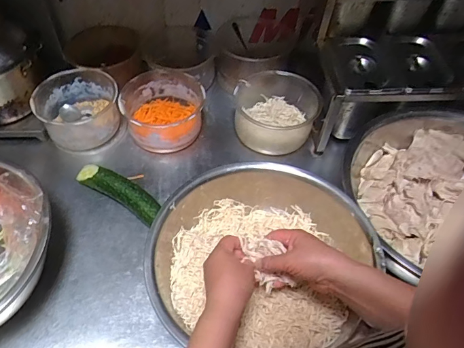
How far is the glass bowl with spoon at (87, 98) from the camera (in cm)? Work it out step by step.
Edges: (30, 109), (119, 110)
Real span parallel to the image plane ~ 19.5 cm
Span in the image = sqrt((119 - 30)**2 + (110 - 109)**2) = 89 px
Focal length ~ 390 px
Distance from the camera = focal length * real span / span in the image = 390 * 19.5 / 89 = 85.4 cm
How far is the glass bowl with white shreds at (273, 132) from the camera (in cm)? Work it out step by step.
Edges: (234, 104), (322, 104)
Real span parallel to the image plane ~ 19.1 cm
Span in the image = 322 - 234 = 88 px
Distance from the camera = focal length * real span / span in the image = 390 * 19.1 / 88 = 84.6 cm
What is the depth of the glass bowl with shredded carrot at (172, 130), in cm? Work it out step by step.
Edges: (117, 103), (204, 103)
Real span parallel to the image plane ~ 19.1 cm
Span in the image = 204 - 117 = 87 px
Distance from the camera = focal length * real span / span in the image = 390 * 19.1 / 87 = 85.6 cm
